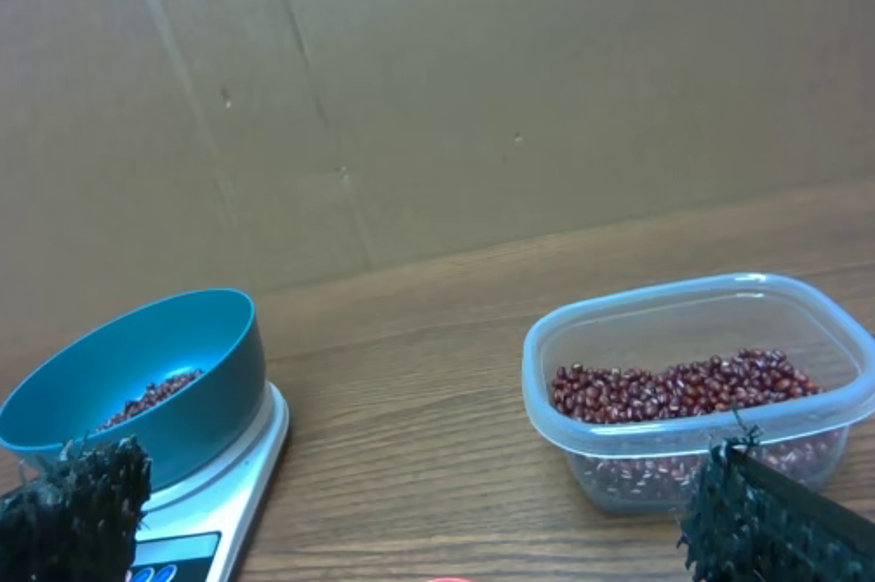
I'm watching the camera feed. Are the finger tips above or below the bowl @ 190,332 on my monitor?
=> Below
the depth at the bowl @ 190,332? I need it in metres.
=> Roughly 0.448 m
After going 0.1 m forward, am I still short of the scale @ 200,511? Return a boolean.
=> True
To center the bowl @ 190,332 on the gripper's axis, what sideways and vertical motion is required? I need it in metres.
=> Left 0.190 m; down 0.163 m
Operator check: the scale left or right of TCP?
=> Left
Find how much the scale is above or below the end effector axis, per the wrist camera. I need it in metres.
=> Down 0.204 m
